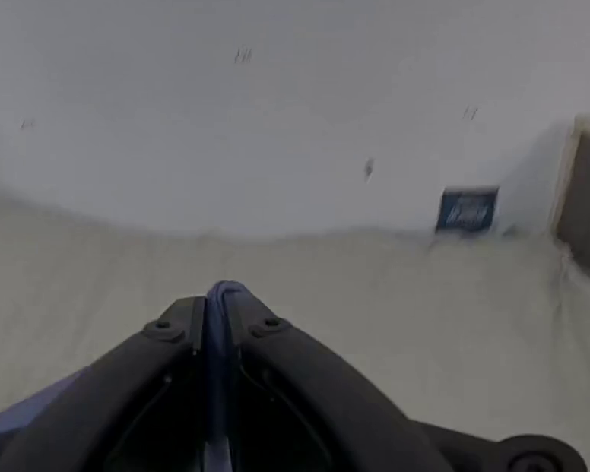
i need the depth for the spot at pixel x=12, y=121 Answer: 106.7cm
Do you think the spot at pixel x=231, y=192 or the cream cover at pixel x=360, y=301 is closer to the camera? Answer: the cream cover at pixel x=360, y=301
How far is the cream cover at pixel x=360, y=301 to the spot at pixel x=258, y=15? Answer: 71.1cm
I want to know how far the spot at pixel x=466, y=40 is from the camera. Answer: 100.0cm
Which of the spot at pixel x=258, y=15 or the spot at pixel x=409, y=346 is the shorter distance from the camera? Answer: the spot at pixel x=409, y=346
